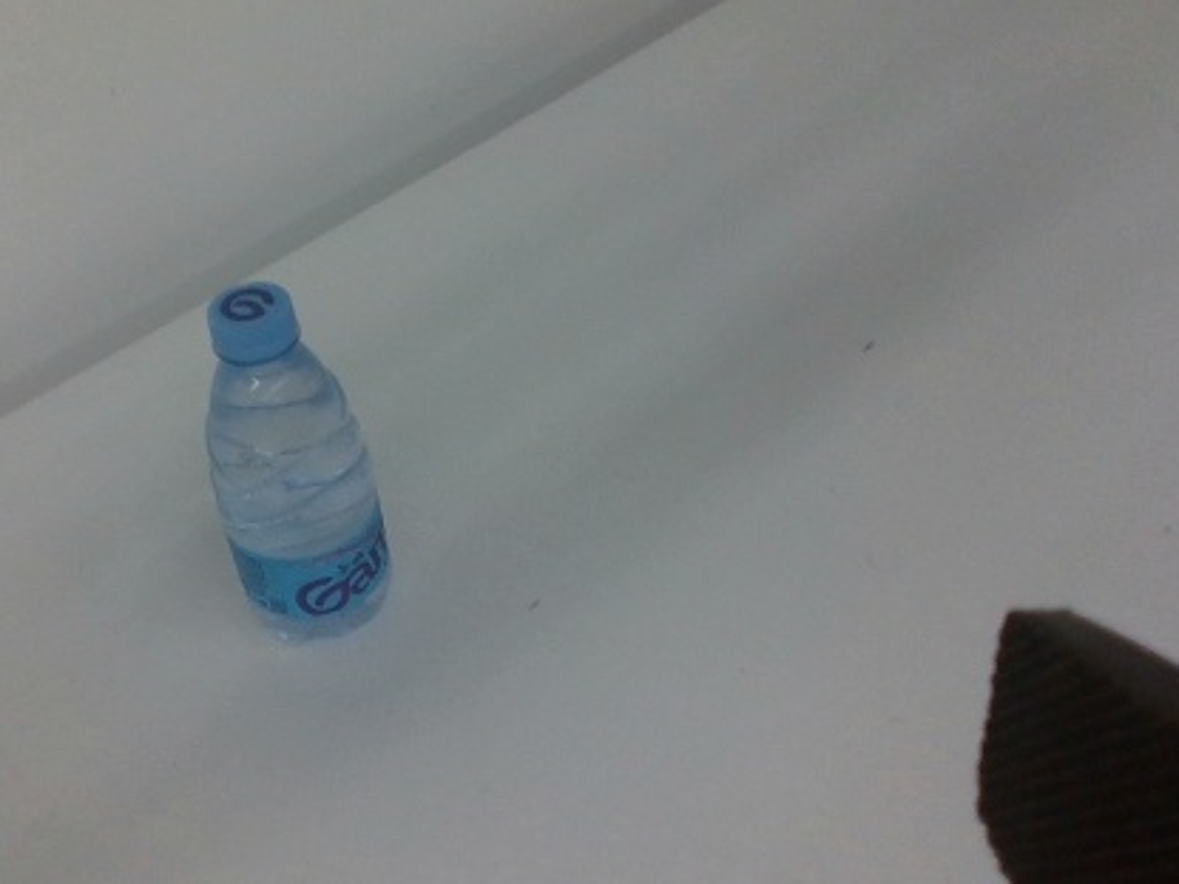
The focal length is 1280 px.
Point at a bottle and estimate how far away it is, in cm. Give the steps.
Position in the image: (285, 436)
Endpoints: (211, 476), (361, 445)
Span in the image = √((361 − 211)² + (476 − 445)²) = 153 px
Real span ≈ 5.9 cm
Distance = focal length × real span ÷ span in the image = 1280 × 5.9 ÷ 153 = 49.4 cm
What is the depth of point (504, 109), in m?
0.877
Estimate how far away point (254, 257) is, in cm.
80.1
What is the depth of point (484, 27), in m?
0.828
